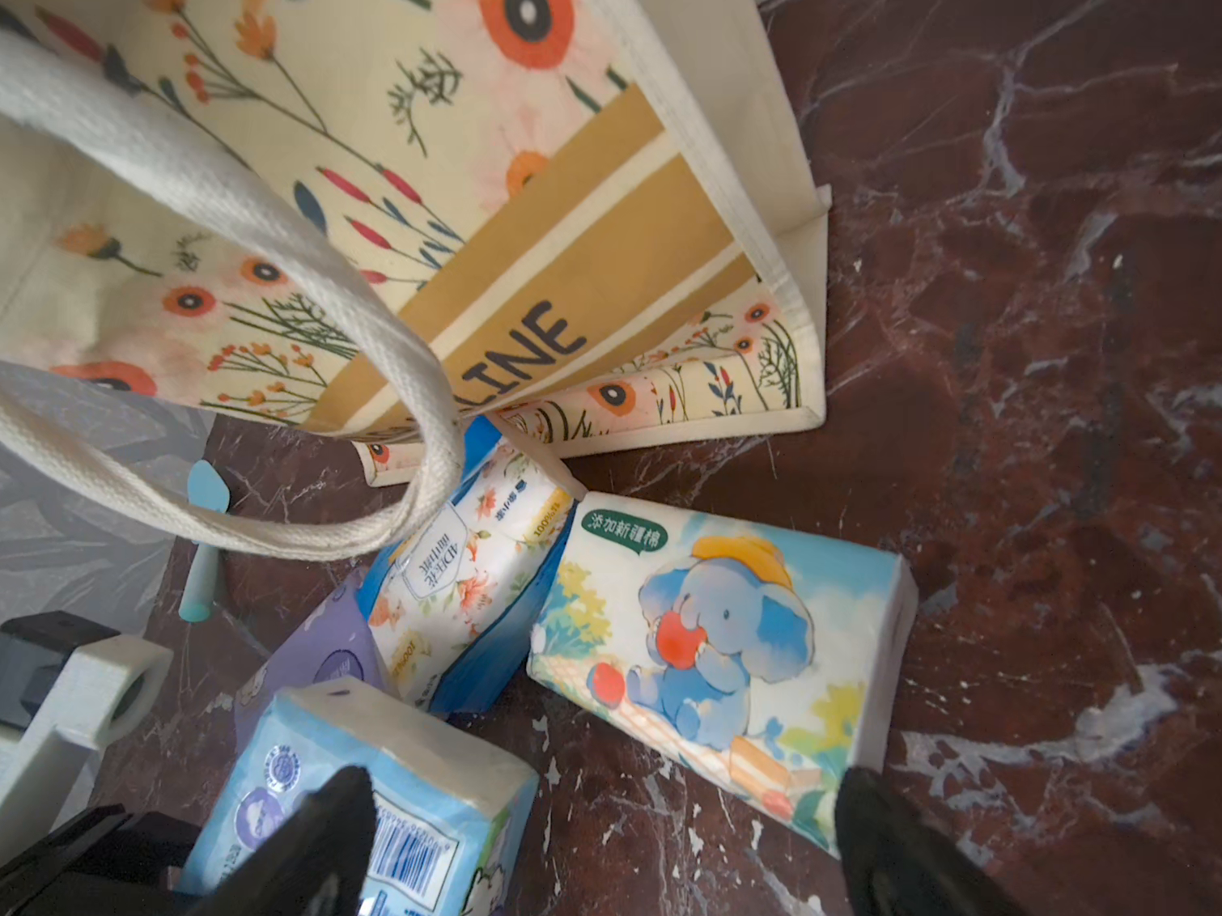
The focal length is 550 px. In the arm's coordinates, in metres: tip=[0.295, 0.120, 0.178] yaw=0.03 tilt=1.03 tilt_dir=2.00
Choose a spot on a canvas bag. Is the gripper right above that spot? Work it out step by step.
Canvas bag: at (534, 194)
Going straight down, the gripper lands at: (787, 775)
Error right in the picture: about -0.029 m
Error up in the picture: about 0.160 m
Picture right, in the arm's axes = (cos(yaw), sin(yaw)) = (cos(0.03), sin(0.03)) = (1.000, 0.030)
Picture up, in the arm's axes = (-sin(yaw), cos(yaw)) = (-0.030, 1.000)
Move = error right * picture right + error up * picture up = -0.029 * (1.000, 0.030) + 0.160 * (-0.030, 1.000) = (-0.034, 0.159) m
Target = tip + move = (0.295, 0.120) + (-0.034, 0.159) = (0.261, 0.279) m
Length of the move = sqrt((-0.034)^2 + 0.159^2) = 0.163 m
Lined up (within 0.02 m)? 0.163 >= 0.02, so no
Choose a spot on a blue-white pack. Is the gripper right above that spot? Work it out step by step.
Blue-white pack: at (453, 787)
Going straight down, the gripper lands at: (787, 775)
Error right in the picture: about -0.104 m
Error up in the picture: about -0.004 m
Picture right, in the arm's axes = (cos(yaw), sin(yaw)) = (cos(0.03), sin(0.03)) = (1.000, 0.030)
Picture up, in the arm's axes = (-sin(yaw), cos(yaw)) = (-0.030, 1.000)
Move = error right * picture right + error up * picture up = -0.104 * (1.000, 0.030) + (-0.004) * (-0.030, 1.000) = (-0.104, -0.007) m
Target = tip + move = (0.295, 0.120) + (-0.104, -0.007) = (0.191, 0.113) m
Length of the move = sqrt((-0.104)^2 + (-0.007)^2) = 0.104 m
Lined up (within 0.02 m)? 0.104 >= 0.02, so no
